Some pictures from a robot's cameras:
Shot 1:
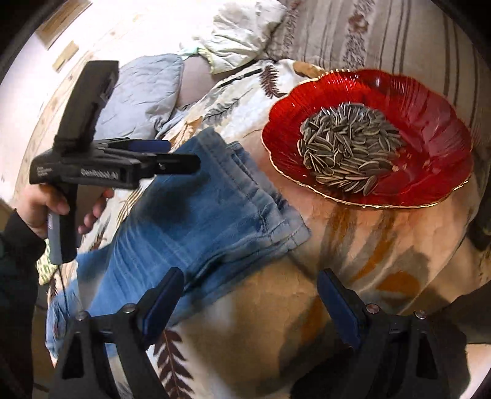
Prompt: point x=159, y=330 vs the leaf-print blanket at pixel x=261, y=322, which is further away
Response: the leaf-print blanket at pixel x=261, y=322

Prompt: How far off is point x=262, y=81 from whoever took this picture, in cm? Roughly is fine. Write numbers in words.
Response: thirty-six centimetres

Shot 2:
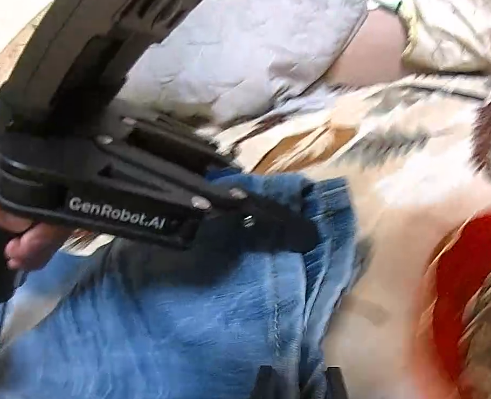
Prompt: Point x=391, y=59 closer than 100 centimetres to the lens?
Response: yes

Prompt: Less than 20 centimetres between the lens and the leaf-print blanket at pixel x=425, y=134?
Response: no

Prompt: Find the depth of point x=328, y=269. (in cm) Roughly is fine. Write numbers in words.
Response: fifteen centimetres

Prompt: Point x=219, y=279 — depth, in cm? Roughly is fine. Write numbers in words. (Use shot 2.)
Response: sixteen centimetres

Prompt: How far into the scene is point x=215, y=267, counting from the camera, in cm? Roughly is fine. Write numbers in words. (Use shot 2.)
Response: seventeen centimetres

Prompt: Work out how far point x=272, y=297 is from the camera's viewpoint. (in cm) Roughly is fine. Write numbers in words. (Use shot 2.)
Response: fifteen centimetres

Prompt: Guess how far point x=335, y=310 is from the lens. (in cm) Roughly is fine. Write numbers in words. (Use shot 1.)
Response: eight centimetres

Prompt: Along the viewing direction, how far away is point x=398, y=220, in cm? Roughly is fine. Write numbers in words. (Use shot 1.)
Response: eleven centimetres

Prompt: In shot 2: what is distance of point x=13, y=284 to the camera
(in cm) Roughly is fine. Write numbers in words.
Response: sixteen centimetres

